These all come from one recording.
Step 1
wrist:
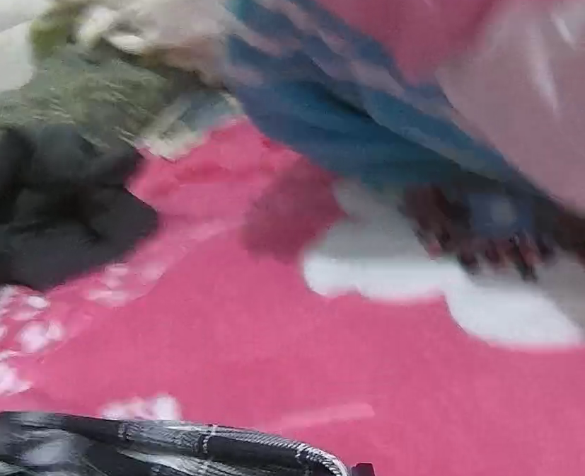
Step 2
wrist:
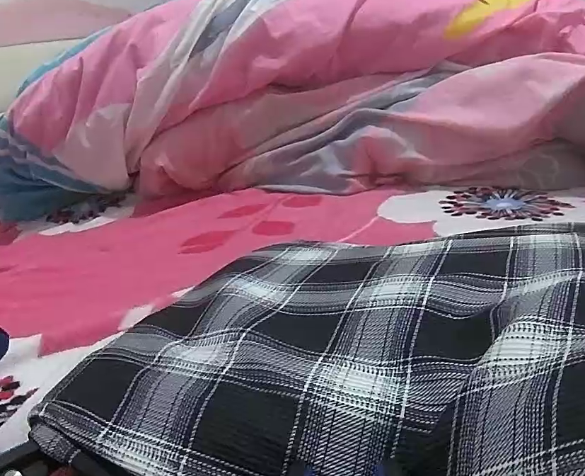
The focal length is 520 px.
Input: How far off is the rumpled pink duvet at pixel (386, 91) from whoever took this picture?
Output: 60.7 cm
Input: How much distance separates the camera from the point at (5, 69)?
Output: 126.8 cm
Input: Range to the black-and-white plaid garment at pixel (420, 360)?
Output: 17.4 cm
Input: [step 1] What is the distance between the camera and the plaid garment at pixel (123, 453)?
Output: 17.3 cm
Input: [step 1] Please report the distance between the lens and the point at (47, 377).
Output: 25.1 cm
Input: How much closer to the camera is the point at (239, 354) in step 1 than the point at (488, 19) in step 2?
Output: 33.9 cm
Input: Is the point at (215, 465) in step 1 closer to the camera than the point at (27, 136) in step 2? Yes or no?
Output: Yes
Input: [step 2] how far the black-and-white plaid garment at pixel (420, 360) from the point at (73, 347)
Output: 21.4 cm
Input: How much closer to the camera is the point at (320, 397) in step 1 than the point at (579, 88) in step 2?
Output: 26.8 cm
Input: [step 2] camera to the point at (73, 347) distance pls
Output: 29.3 cm
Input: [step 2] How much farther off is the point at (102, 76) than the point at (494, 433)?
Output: 50.7 cm
